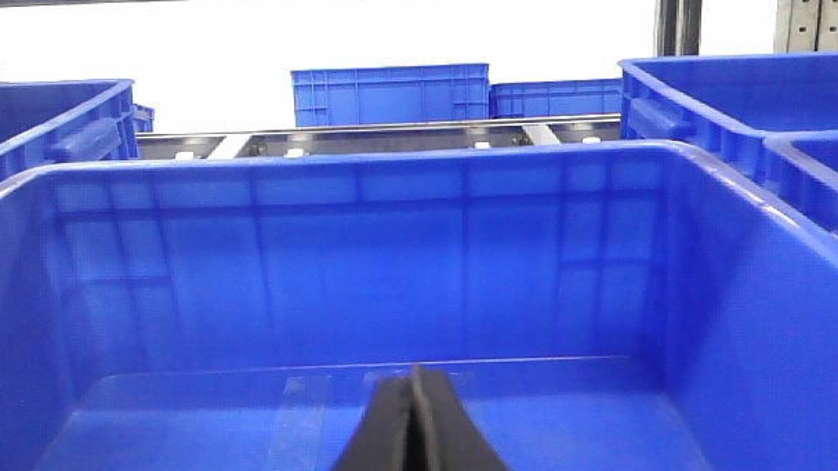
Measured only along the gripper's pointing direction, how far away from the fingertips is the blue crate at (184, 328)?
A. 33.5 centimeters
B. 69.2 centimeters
A
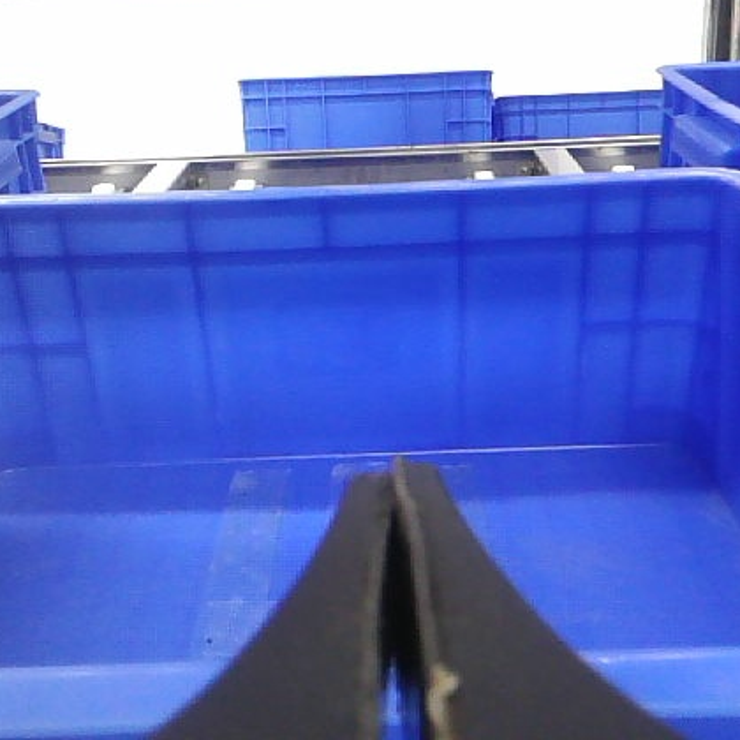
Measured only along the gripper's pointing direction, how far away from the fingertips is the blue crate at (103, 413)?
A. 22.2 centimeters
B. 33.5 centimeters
B
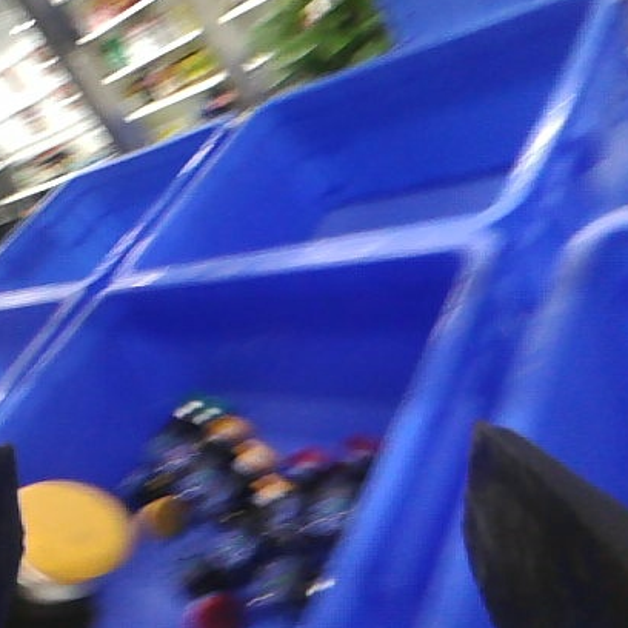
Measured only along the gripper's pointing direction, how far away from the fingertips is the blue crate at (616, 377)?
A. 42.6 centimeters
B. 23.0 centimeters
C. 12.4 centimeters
B
